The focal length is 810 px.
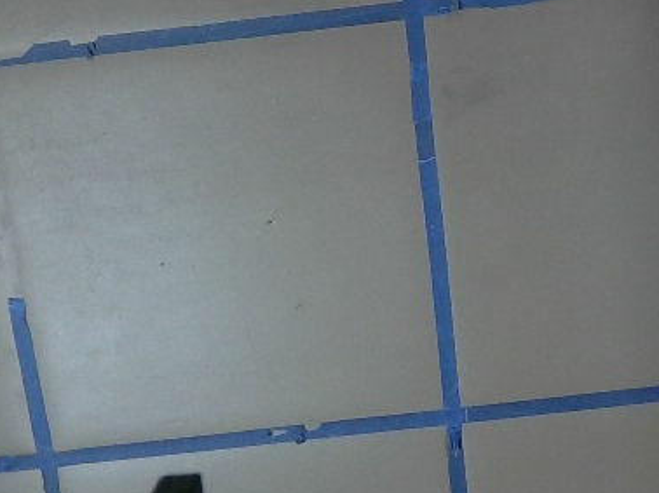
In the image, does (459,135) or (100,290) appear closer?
(459,135)

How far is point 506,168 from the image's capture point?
17.79 inches

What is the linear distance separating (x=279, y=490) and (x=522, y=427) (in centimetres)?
15.2

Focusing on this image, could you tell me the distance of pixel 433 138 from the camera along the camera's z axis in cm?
45.1

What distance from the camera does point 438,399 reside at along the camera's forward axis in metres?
0.49

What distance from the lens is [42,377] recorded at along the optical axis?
0.50 meters

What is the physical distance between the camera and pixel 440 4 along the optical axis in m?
0.43

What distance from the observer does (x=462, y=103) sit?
0.45 meters

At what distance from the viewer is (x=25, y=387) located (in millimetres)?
501

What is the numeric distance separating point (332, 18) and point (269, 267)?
5.79 inches

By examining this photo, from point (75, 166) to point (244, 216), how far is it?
0.10 metres

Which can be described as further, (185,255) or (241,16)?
(185,255)

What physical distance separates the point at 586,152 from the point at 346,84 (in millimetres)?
142

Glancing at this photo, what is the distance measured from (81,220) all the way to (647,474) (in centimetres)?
37.0

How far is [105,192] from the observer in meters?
0.47

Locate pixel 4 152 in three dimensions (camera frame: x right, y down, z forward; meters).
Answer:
(-0.184, -0.054, 0.469)

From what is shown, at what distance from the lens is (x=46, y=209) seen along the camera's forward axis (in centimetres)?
47.5

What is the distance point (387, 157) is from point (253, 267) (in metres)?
0.10

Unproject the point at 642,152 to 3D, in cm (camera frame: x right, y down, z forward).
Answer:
(17.8, -5.3, 44.4)

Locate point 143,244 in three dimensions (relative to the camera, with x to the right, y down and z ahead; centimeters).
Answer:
(-10.7, -0.1, 47.6)
